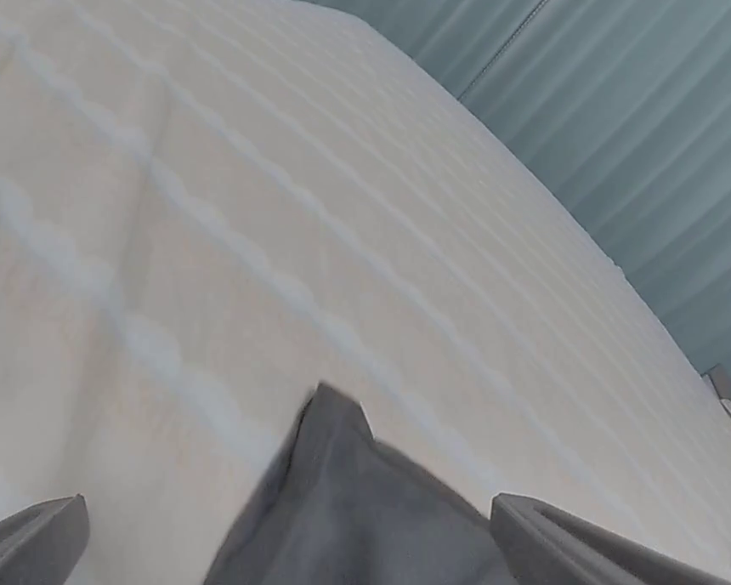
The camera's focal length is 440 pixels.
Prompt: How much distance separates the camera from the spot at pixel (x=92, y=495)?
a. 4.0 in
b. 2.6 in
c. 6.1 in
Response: a

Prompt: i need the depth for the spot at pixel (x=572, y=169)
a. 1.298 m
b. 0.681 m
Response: a

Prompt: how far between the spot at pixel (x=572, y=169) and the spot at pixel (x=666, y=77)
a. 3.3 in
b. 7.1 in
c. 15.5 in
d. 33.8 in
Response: c

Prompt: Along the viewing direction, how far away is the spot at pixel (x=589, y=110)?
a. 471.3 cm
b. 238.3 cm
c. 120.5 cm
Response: c

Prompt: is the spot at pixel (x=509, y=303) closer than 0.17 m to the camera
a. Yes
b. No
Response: b

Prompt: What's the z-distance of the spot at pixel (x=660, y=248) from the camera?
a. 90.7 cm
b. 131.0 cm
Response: b

